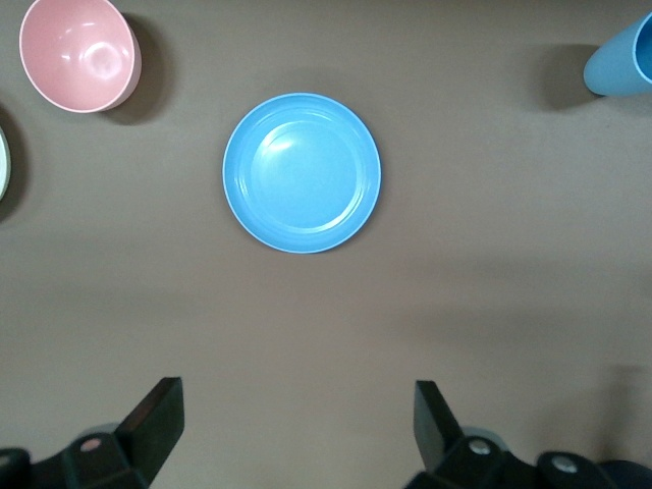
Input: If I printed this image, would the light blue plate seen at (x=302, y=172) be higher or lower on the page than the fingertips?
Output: higher
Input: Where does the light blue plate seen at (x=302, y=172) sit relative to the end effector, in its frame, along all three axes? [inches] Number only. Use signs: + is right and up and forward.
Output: [-0.8, 4.5, 14.4]
